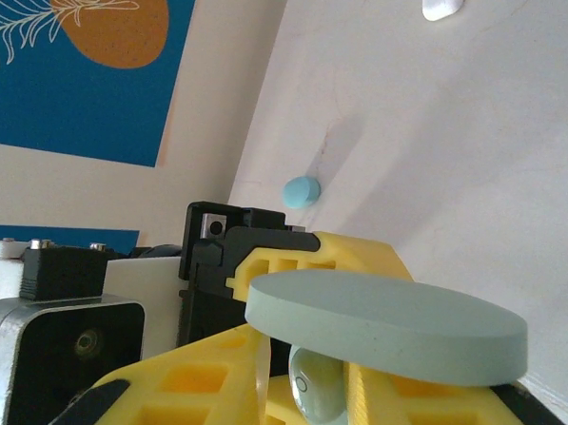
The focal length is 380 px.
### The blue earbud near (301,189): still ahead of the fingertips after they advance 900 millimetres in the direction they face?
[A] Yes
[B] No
B

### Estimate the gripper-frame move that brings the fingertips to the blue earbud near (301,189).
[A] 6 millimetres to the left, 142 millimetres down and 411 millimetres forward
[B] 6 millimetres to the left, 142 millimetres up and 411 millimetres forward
A

